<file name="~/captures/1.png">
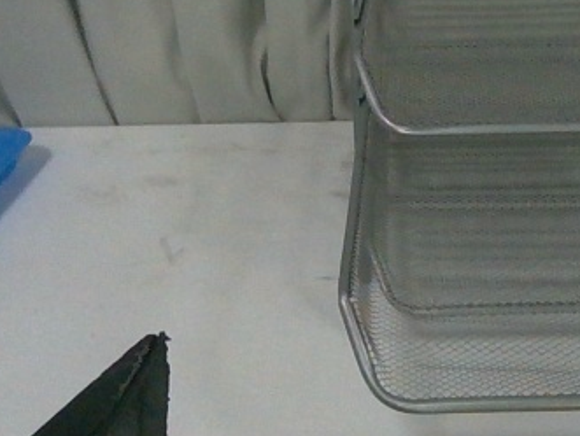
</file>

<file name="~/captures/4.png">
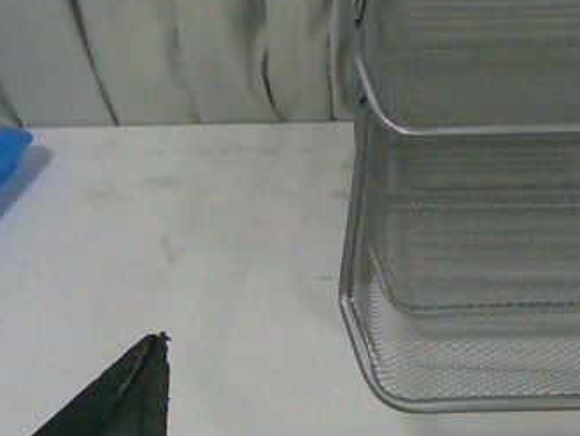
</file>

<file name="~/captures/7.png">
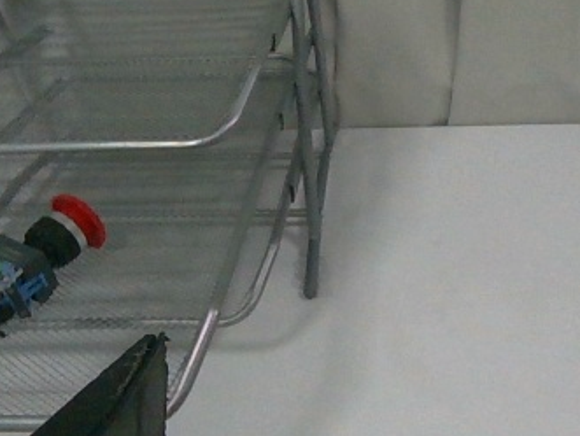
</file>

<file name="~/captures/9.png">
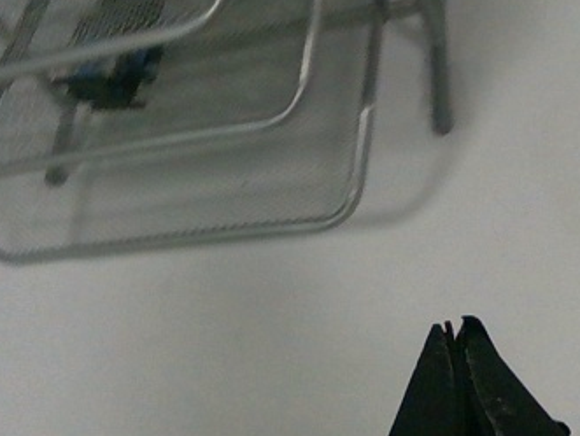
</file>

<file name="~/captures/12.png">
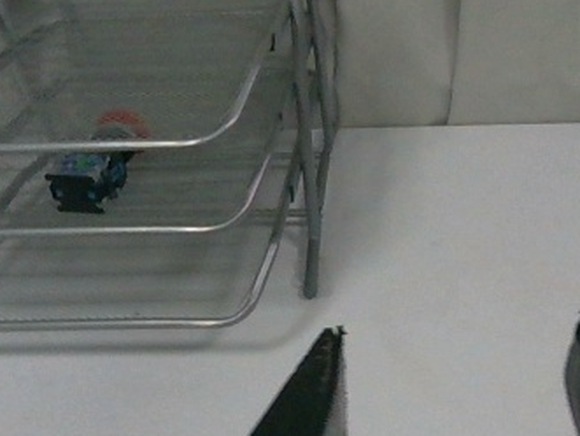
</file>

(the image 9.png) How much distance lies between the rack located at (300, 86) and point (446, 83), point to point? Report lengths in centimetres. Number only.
12.6
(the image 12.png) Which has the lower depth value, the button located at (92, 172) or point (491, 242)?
button located at (92, 172)
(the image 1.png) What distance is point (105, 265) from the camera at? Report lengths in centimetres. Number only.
58.3
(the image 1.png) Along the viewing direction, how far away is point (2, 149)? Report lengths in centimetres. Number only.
72.5
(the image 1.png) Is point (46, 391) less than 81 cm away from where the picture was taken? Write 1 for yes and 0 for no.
1
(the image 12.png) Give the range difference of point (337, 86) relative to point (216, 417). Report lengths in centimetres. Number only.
27.9
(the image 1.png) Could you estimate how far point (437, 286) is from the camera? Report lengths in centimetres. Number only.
51.3
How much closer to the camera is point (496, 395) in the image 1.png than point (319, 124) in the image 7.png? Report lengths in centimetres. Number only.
44.8
